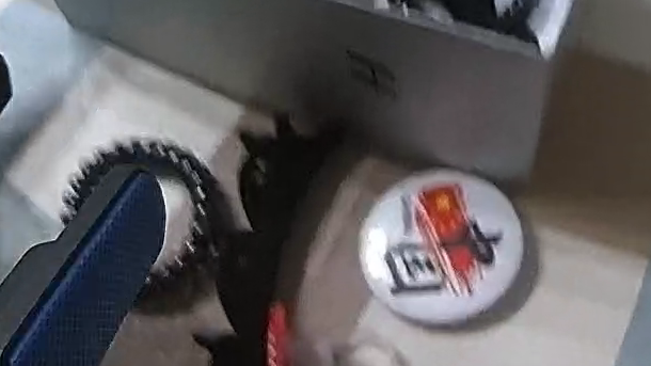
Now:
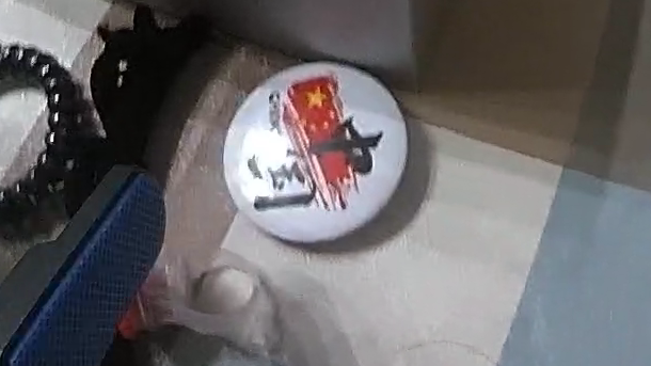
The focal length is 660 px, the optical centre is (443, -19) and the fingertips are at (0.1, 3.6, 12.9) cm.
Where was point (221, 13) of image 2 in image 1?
[356, 125]
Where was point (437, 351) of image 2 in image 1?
out of view
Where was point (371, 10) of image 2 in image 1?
[500, 133]
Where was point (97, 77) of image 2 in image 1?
[243, 178]
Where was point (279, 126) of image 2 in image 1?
[411, 225]
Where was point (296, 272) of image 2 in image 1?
[427, 348]
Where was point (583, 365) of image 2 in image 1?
out of view
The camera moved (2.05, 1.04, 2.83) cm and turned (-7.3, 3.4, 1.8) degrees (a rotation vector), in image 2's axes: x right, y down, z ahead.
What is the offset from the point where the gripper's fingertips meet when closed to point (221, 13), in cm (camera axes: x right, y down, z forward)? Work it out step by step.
In image 1: (356, 125)
Lens distortion: too large to triangulate
Depth by eye: about 15.3 cm
Right of the camera: about -5.4 cm
Down from the camera: about 0.8 cm
From the fingertips = (right, down, depth) - fingertips = (-5.4, 0.8, 15.3) - (0.1, 3.6, 12.9) = (-5.5, -2.8, 2.4) cm
Between the fingers? no
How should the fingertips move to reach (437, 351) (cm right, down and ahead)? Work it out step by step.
In image 1: out of view, so can't triangulate
Depth by eye: about 11.9 cm
Right of the camera: about -0.1 cm
Down from the camera: about 7.5 cm
From the fingertips = (right, down, depth) - fingertips = (-0.1, 7.5, 11.9) - (0.1, 3.6, 12.9) = (-0.2, 3.9, -1.0) cm
Between the fingers? no
